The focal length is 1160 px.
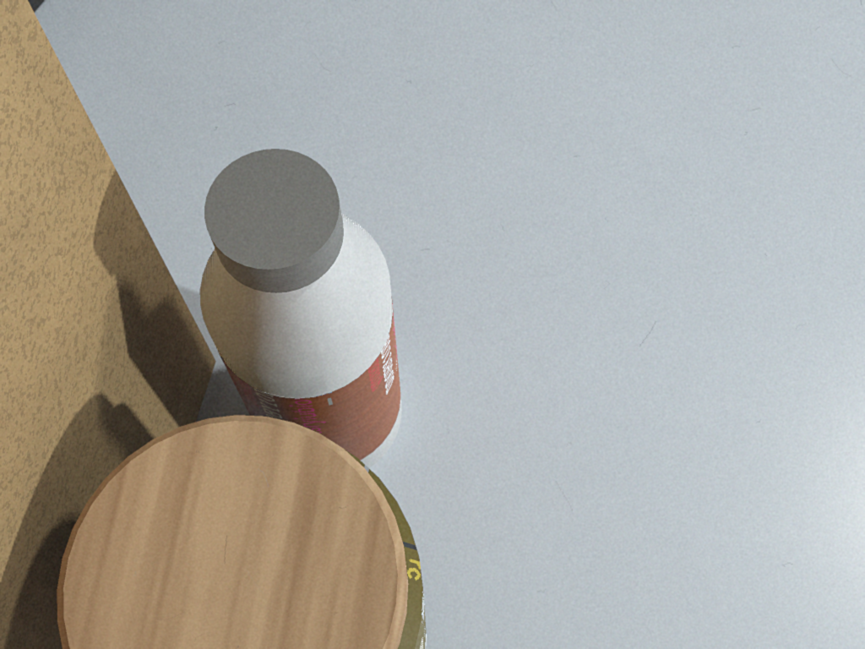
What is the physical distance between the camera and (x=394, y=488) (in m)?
0.39

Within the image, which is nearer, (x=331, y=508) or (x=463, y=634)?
(x=331, y=508)

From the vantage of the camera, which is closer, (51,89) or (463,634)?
(51,89)

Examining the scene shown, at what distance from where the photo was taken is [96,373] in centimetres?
29.4

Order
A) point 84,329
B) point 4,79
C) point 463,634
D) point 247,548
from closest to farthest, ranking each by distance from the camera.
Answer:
point 4,79 → point 247,548 → point 84,329 → point 463,634

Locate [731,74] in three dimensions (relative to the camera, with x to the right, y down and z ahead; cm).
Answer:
(11.5, -9.6, 44.4)

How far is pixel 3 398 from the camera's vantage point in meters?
0.24

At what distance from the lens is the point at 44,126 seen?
0.23m

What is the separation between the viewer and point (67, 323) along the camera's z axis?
26.8cm

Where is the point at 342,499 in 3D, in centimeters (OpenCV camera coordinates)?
(-2.0, 3.9, 26.1)

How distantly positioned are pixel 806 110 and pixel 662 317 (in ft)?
0.34

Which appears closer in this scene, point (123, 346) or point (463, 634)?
point (123, 346)

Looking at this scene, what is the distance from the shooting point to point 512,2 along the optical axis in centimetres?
45.7

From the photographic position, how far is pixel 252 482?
0.862 feet

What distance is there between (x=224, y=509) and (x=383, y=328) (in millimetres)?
65

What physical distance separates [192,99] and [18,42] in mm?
227

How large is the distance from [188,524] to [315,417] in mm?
67

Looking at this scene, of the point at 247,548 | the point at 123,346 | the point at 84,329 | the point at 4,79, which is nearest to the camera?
the point at 4,79

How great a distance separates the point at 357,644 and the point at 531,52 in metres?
0.27

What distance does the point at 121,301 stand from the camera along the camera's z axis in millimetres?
299

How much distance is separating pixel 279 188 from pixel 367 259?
1.47 inches

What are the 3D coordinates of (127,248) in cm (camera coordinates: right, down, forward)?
(-7.8, -2.0, 29.6)

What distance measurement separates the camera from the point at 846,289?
411 mm
